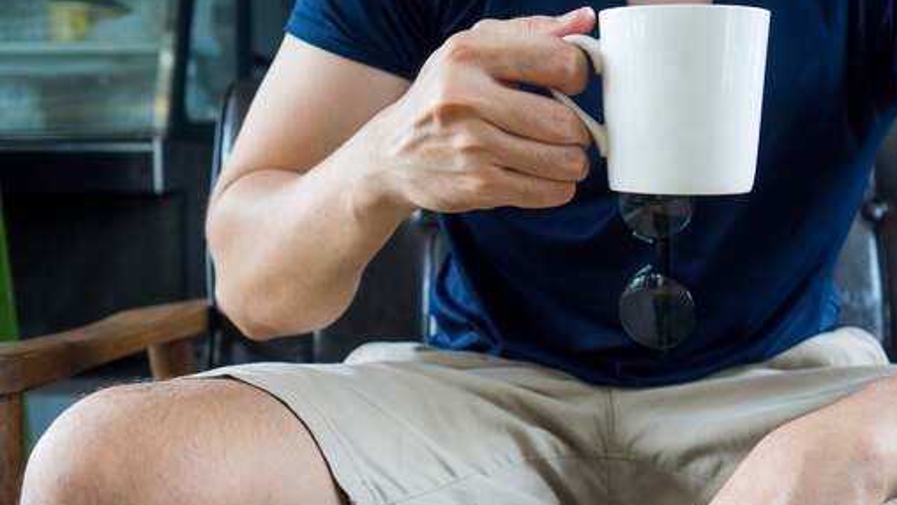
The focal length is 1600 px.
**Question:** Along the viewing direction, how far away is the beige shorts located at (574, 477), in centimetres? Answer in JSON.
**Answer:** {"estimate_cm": 102.3}

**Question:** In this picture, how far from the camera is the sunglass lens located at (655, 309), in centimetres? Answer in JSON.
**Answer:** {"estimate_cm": 97.1}

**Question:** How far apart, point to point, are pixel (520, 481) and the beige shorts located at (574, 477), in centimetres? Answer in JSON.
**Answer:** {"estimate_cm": 4.8}

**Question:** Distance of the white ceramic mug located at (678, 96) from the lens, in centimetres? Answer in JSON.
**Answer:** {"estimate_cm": 79.5}

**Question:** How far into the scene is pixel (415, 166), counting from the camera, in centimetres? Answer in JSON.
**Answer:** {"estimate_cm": 86.7}

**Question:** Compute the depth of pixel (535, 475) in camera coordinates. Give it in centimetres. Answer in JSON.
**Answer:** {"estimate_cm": 100.5}

